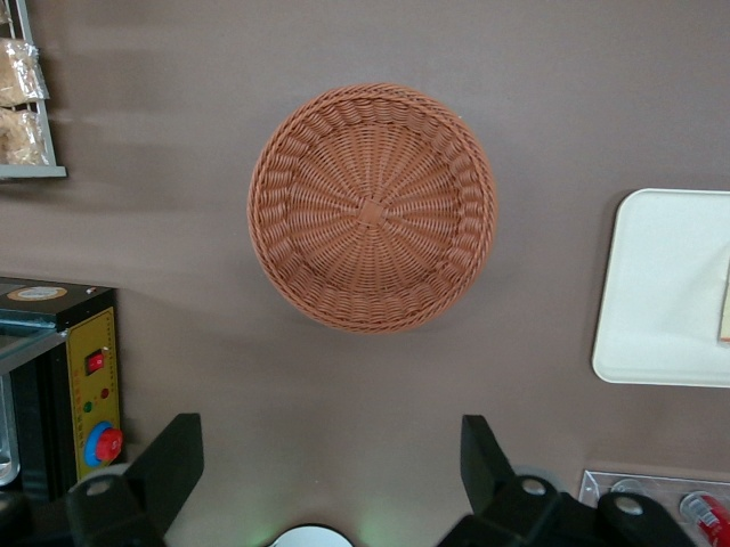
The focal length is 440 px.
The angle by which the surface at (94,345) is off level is 87 deg.
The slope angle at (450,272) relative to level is 53 deg.
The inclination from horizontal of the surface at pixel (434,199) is 2 deg.
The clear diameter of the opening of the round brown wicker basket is 0.273 meters.
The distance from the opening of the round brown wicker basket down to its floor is 0.047 meters.
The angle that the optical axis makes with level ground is 77 deg.
